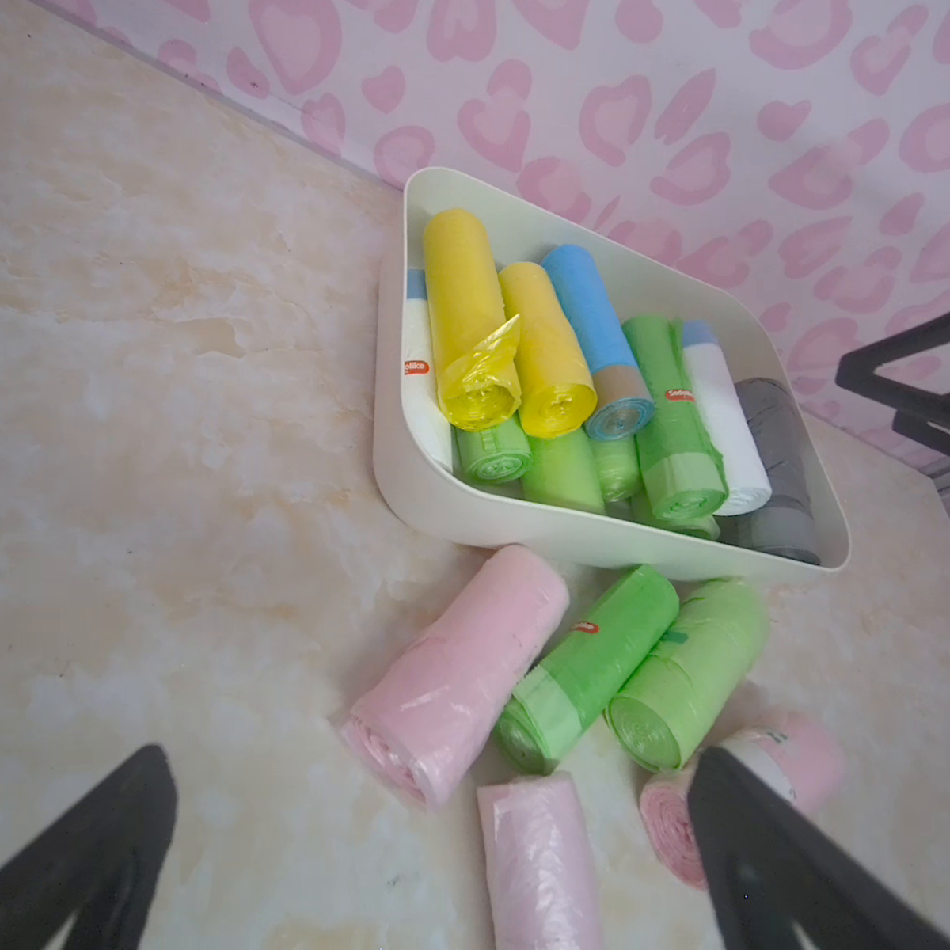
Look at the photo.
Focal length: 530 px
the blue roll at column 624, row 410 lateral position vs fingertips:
5.0 inches right.
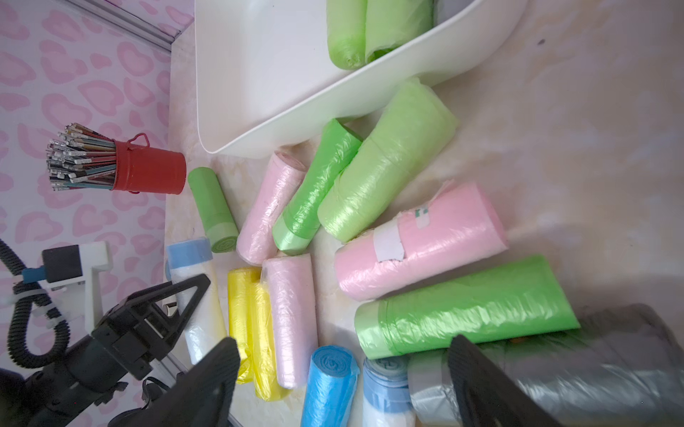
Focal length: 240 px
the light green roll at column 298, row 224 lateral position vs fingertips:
1.8 inches left.
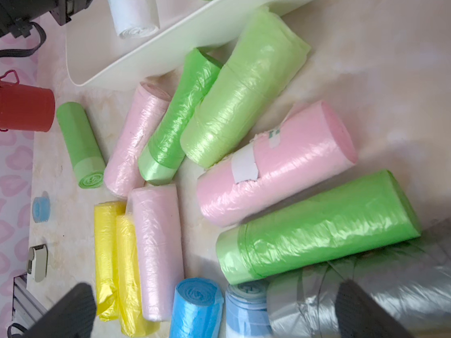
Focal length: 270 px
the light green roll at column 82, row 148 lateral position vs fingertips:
7.9 inches left.
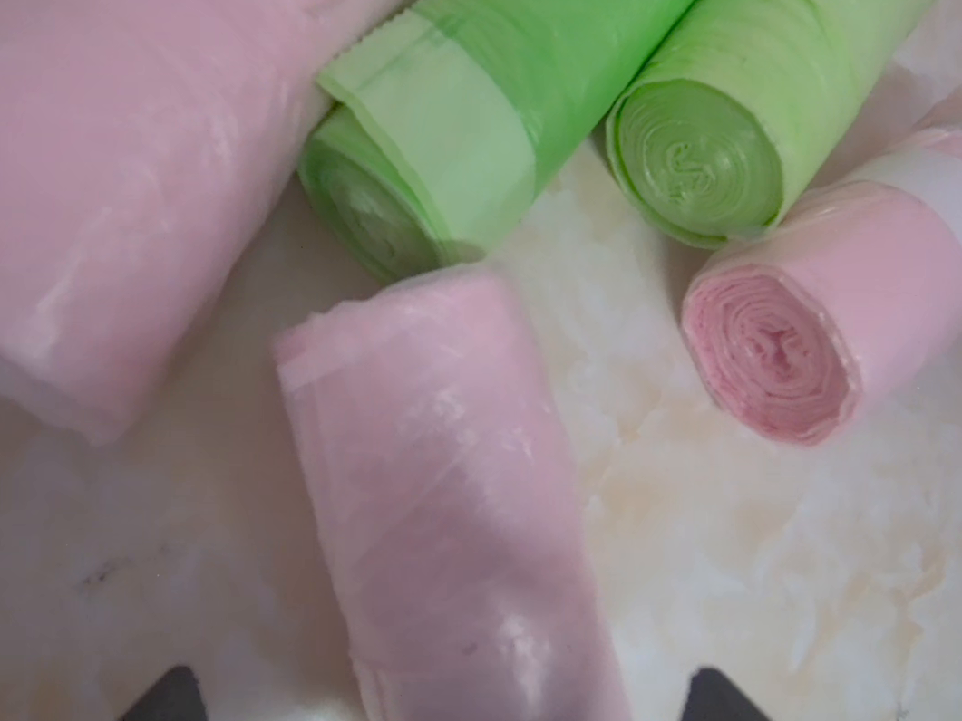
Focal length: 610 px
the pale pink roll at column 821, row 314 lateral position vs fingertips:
3.3 inches right.
